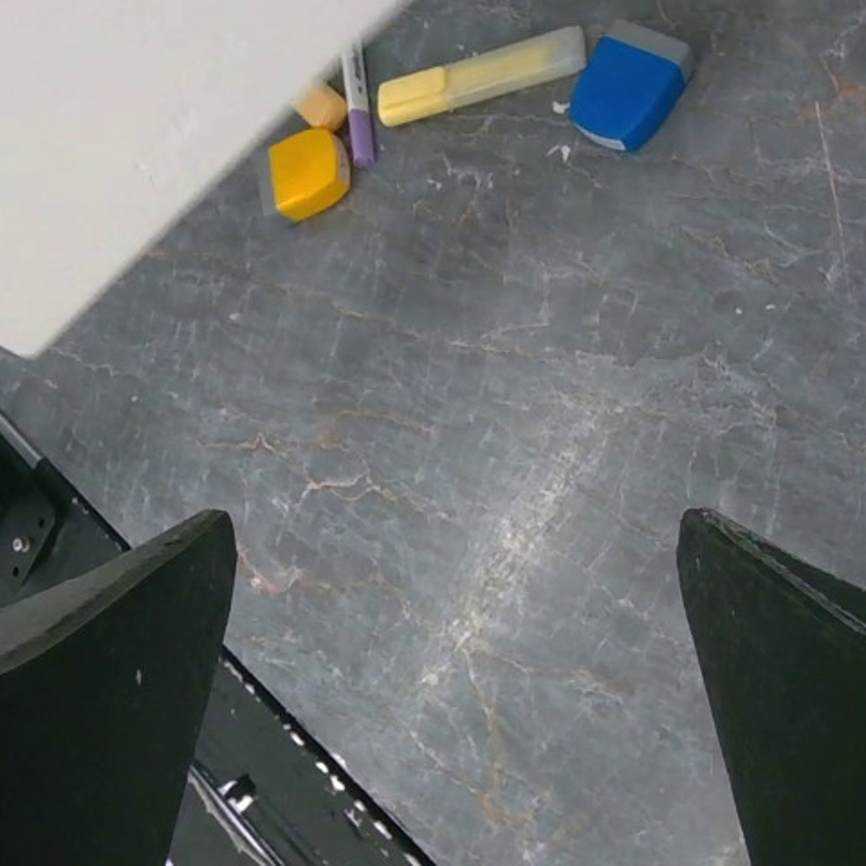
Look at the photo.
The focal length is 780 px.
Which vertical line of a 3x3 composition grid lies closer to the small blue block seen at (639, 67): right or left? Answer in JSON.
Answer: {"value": "right"}
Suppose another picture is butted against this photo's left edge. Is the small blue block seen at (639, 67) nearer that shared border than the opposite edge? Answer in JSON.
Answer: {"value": "no"}
